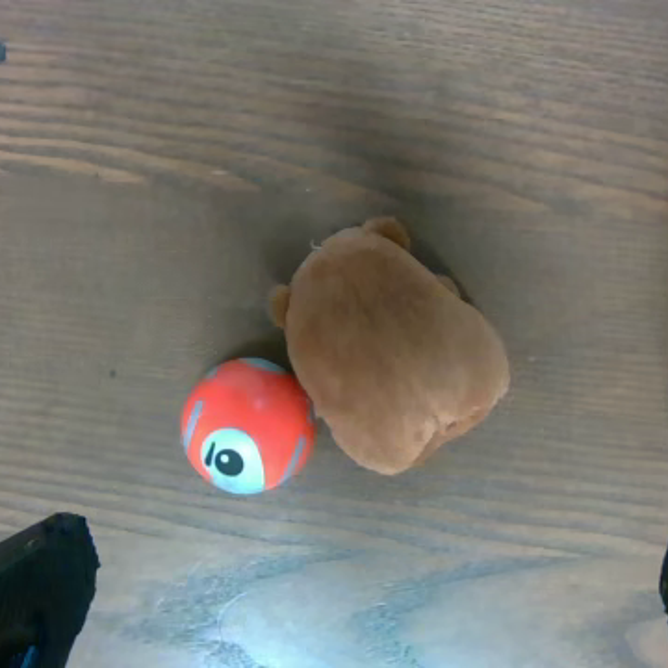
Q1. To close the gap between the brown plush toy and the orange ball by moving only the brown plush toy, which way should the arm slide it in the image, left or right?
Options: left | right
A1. left

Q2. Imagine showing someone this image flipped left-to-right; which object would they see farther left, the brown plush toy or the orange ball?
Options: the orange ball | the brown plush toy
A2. the brown plush toy

